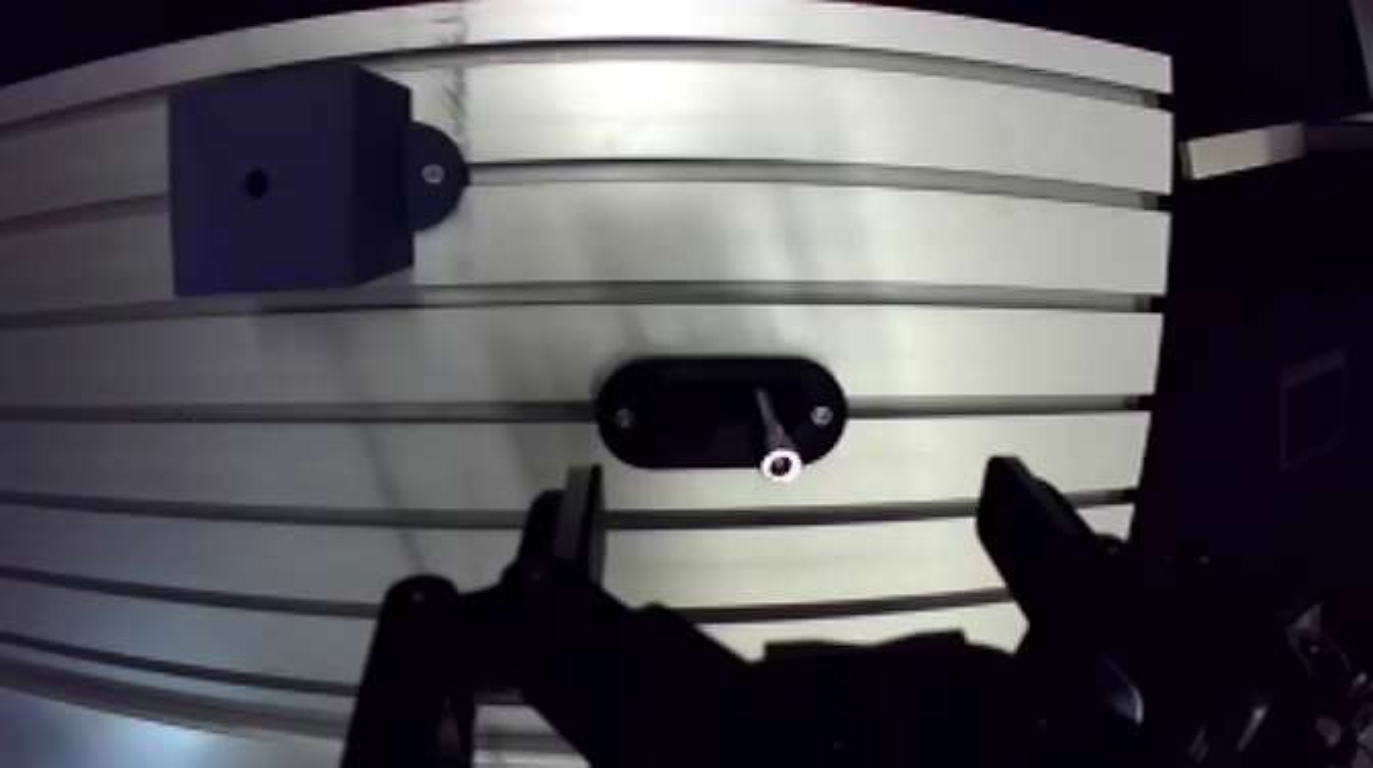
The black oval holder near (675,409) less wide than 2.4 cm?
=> No
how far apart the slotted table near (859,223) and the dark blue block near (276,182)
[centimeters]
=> 22.4
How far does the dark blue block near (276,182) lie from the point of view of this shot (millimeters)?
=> 232
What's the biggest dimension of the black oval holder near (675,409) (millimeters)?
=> 104
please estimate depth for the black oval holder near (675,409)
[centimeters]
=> 31.2
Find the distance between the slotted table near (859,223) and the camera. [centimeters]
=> 31.2
